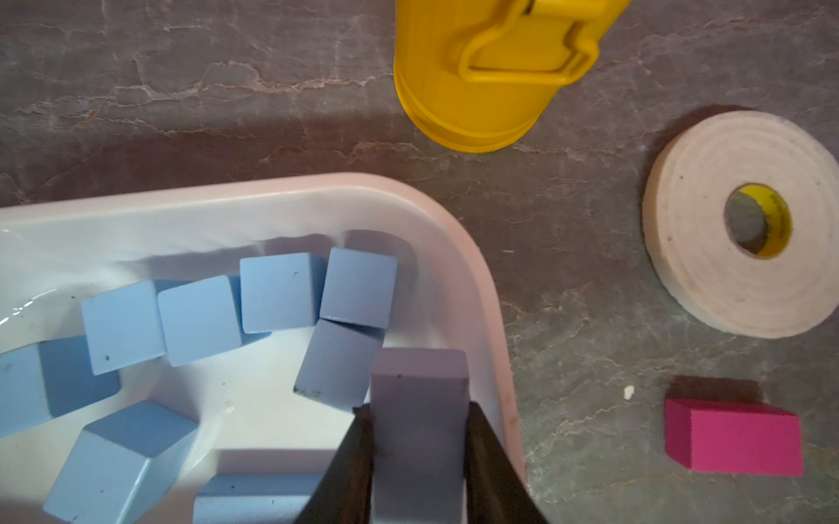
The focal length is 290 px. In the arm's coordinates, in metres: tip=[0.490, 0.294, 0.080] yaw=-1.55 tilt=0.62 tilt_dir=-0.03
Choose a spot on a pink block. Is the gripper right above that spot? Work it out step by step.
Pink block: pixel (721, 437)
Going straight down, the gripper lands at: (416, 424)
Gap right in the picture ≈ 0.157 m
Gap up in the picture ≈ -0.025 m
Picture right, in the arm's axes = (cos(yaw), sin(yaw)) = (cos(-1.55), sin(-1.55)) = (0.021, -1.000)
Picture up, in the arm's axes = (-sin(yaw), cos(yaw)) = (1.000, 0.021)
Move = gap right × picture right + gap up × picture up = 0.157 × (0.021, -1.000) + (-0.025) × (1.000, 0.021) = (-0.022, -0.158) m
New position = tip + move = (0.490, 0.294) + (-0.022, -0.158) = (0.468, 0.136) m
Distance to move = √((-0.022)² + (-0.158)²) = 0.160 m
Lined up (within 0.02 m)? 0.160 ≥ 0.02, so no
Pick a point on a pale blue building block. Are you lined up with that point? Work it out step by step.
Pale blue building block: pixel (120, 470)
Going straight down, the gripper lands at: (416, 424)
Gap right in the picture ≈ -0.113 m
Gap up in the picture ≈ -0.024 m
Picture right, in the arm's axes = (cos(yaw), sin(yaw)) = (cos(-1.55), sin(-1.55)) = (0.021, -1.000)
Picture up, in the arm's axes = (-sin(yaw), cos(yaw)) = (1.000, 0.021)
Move = gap right × picture right + gap up × picture up = -0.113 × (0.021, -1.000) + (-0.024) × (1.000, 0.021) = (-0.026, 0.112) m
New position = tip + move = (0.490, 0.294) + (-0.026, 0.112) = (0.464, 0.406) m
Distance to move = √((-0.026)² + 0.112²) = 0.115 m
Lined up (within 0.02 m)? 0.115 ≥ 0.02, so no
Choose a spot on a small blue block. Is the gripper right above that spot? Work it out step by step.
Small blue block: pixel (359, 284)
Going straight down, the gripper lands at: (416, 424)
Gap right in the picture ≈ -0.023 m
Gap up in the picture ≈ 0.043 m
Picture right, in the arm's axes = (cos(yaw), sin(yaw)) = (cos(-1.55), sin(-1.55)) = (0.021, -1.000)
Picture up, in the arm's axes = (-sin(yaw), cos(yaw)) = (1.000, 0.021)
Move = gap right × picture right + gap up × picture up = -0.023 × (0.021, -1.000) + 0.043 × (1.000, 0.021) = (0.043, 0.024) m
New position = tip + move = (0.490, 0.294) + (0.043, 0.024) = (0.533, 0.318) m
Distance to move = √(0.043² + 0.024²) = 0.049 m
Lined up (within 0.02 m)? 0.049 ≥ 0.02, so no
